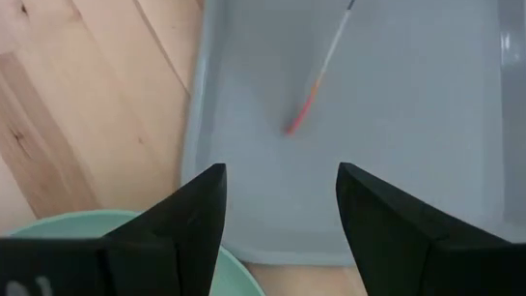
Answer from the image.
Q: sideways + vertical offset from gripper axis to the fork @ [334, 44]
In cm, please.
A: 6.9cm right; 2.1cm up
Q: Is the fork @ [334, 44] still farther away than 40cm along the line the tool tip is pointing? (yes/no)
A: no
